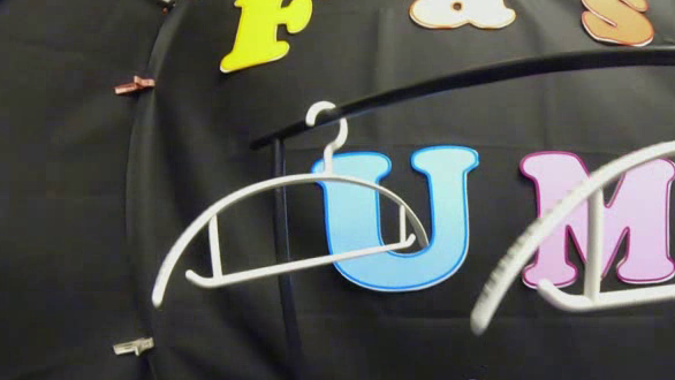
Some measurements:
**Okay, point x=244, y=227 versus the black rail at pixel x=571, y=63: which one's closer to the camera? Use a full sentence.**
In the depth comparison of point x=244, y=227 and the black rail at pixel x=571, y=63, the closer one is the black rail at pixel x=571, y=63.

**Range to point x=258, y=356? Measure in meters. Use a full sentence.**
Measured from the camera, point x=258, y=356 is 0.769 m away.

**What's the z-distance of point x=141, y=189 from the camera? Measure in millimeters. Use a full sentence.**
Point x=141, y=189 is at a depth of 841 mm.

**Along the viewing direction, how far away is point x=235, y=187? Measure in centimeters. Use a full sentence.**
The estimated depth of point x=235, y=187 from the camera is 79.6 cm.

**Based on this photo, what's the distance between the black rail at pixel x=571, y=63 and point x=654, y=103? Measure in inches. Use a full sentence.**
The estimated distance from point x=654, y=103 to the black rail at pixel x=571, y=63 is 23.4 in.

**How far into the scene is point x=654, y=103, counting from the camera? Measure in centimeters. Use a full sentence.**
The depth of point x=654, y=103 is 54.7 cm.

